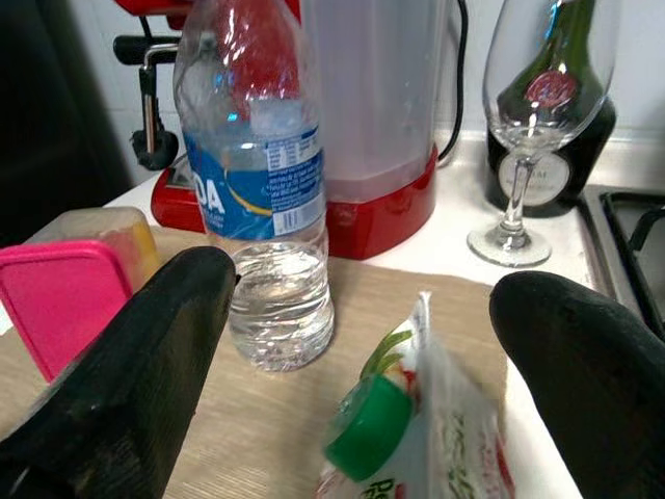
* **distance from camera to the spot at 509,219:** 0.346 metres
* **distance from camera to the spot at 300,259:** 0.215 metres
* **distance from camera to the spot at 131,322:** 0.067 metres
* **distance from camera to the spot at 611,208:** 0.354 metres
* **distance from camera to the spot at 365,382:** 0.147 metres
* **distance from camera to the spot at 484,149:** 0.446 metres
